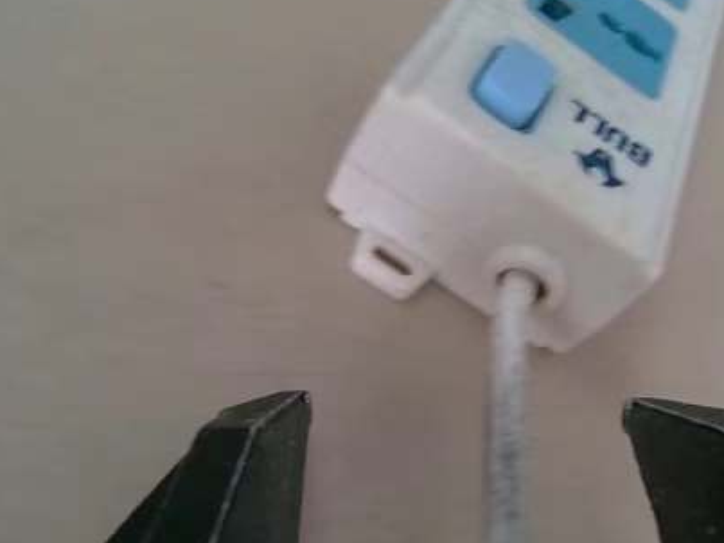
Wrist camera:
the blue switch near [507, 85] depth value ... 12 cm.
